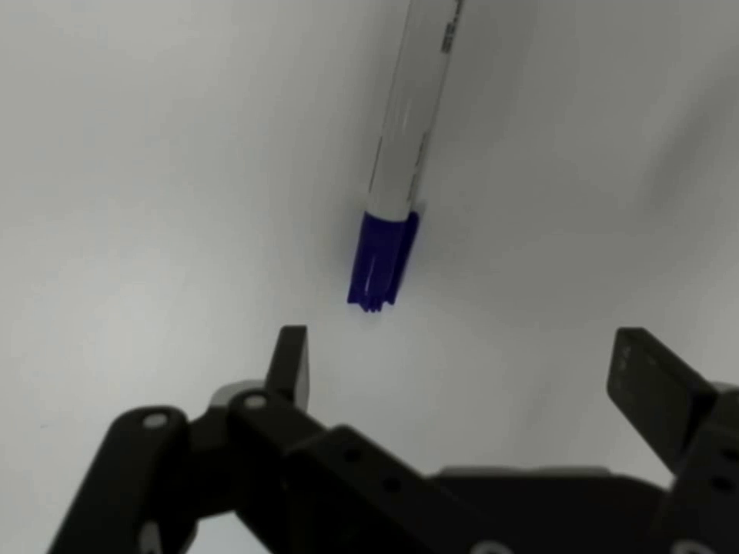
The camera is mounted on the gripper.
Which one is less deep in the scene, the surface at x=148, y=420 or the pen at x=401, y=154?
The surface at x=148, y=420.
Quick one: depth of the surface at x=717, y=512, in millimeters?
About 78 mm.
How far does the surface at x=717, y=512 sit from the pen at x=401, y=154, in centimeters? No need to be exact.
About 14 cm.
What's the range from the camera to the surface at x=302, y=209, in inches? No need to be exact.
About 8 in.
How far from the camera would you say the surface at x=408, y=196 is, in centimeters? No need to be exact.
About 20 cm.
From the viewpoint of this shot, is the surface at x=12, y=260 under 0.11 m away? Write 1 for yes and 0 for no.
0
